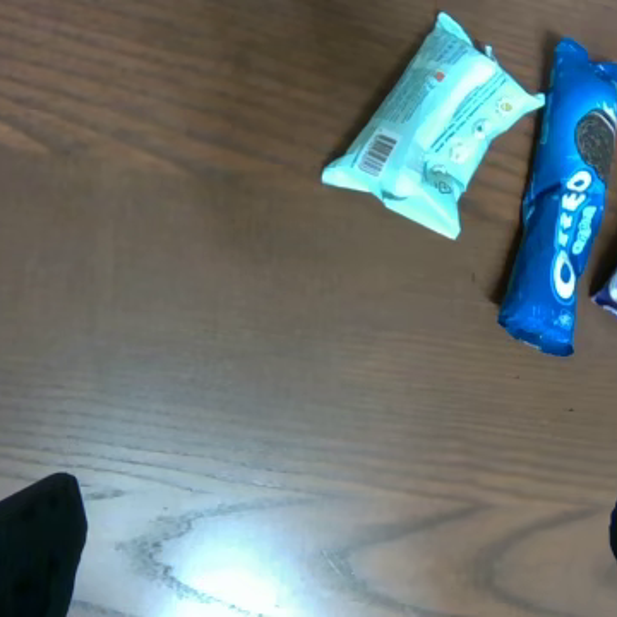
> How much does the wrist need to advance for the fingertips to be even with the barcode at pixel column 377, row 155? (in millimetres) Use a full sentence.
To be level with the barcode at pixel column 377, row 155, the gripper must still advance 246 millimetres.
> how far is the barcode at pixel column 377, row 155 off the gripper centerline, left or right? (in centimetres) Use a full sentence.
The lateral offset of the barcode at pixel column 377, row 155 from the gripper fingertips is 1.8 centimetres to the right.
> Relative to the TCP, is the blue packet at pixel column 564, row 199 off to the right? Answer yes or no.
yes
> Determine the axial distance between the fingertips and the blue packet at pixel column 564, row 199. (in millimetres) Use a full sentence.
The blue packet at pixel column 564, row 199 lies ahead of the gripper tips, along the gripper axis, by 259 millimetres.
